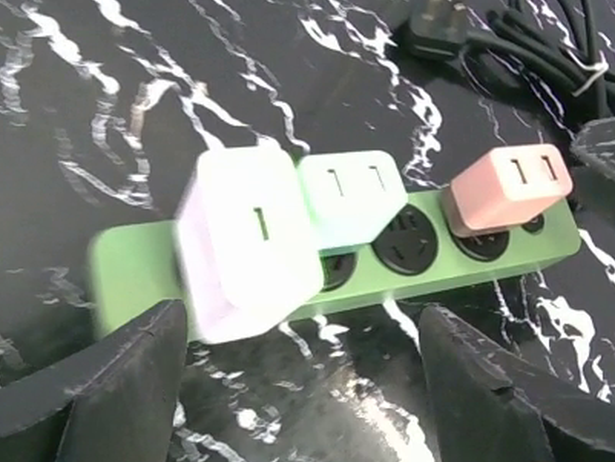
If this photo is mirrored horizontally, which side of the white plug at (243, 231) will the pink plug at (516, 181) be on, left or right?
Left

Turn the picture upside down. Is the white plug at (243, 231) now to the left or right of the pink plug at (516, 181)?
Right

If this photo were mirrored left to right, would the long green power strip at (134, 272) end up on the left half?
No

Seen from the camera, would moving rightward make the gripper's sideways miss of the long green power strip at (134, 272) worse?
Yes

